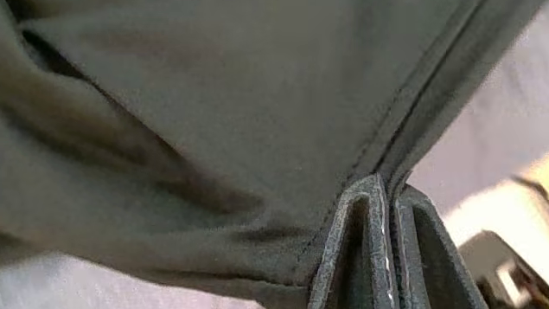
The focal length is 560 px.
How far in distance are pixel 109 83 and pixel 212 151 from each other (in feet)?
0.133

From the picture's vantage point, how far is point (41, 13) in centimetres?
21.1

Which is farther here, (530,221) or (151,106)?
(530,221)

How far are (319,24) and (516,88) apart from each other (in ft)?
0.468

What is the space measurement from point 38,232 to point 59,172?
21 mm

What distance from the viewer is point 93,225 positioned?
0.653ft

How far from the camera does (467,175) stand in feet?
1.019

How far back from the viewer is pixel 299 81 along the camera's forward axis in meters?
0.214

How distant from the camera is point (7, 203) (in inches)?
7.81

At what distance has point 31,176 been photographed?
0.200 metres

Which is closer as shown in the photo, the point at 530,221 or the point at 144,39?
the point at 144,39

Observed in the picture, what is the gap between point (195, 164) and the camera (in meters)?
0.203

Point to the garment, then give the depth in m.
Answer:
(128,68), 0.203 m

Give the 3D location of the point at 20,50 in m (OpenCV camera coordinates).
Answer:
(-0.082, -0.033, 0.198)

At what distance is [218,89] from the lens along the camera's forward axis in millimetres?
208

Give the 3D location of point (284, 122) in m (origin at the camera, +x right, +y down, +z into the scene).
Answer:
(0.004, -0.011, 0.211)
